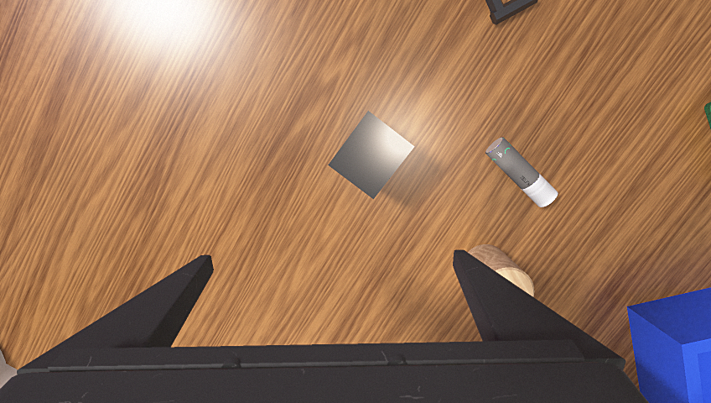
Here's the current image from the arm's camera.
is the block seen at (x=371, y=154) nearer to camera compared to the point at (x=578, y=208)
Yes
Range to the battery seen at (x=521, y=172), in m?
0.237 metres
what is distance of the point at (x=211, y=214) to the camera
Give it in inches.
10.3 inches
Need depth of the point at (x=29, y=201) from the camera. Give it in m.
0.264 metres
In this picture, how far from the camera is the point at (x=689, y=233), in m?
0.255 metres
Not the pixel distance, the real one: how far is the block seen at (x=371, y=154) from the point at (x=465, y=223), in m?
0.092 metres
